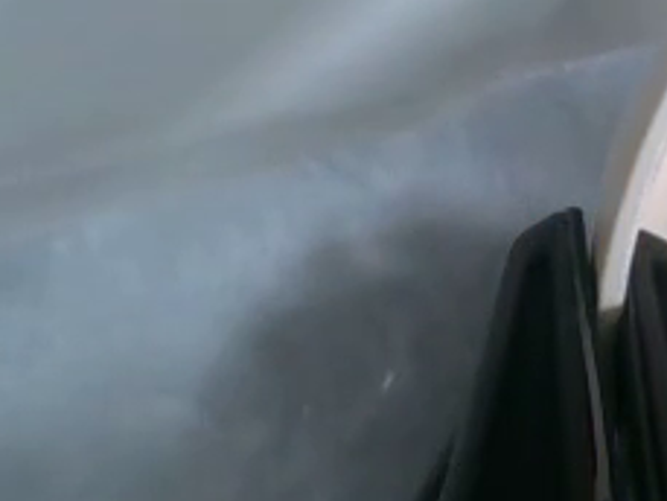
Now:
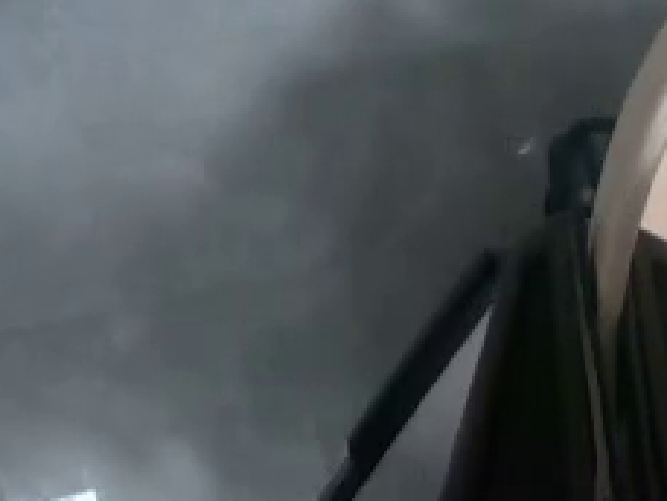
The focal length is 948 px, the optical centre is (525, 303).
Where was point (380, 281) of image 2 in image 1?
[352, 483]
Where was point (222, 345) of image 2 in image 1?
out of view
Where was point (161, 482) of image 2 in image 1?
out of view
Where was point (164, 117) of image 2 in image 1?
[155, 366]
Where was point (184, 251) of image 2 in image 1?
[178, 480]
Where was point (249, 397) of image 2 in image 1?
out of view
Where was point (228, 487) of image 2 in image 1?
out of view
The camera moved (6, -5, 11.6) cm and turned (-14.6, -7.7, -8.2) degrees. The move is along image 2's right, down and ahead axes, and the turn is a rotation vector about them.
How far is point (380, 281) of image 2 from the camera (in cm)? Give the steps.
Match in image 1: (352, 483)
Lens distortion: small
With the camera's turn undone = (352, 483) rotated by (14.6, 7.7, 8.2) degrees = (477, 222)
Parallax in x = 477 - 380 = 97 px
Pixels from centre = 477 - 525 = -48 px
Depth = (focal length × move right - pixels from centre × move ahead) / parallax = (948 × 6 - (-48) × 11.6) / 97 = (5688 - (-556.8)) / 97 = 6244.8 / 97 = 64.4 cm
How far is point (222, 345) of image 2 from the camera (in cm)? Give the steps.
Match in image 1: out of view, so can't triangulate
Estimated depth ≈ 64.2 cm
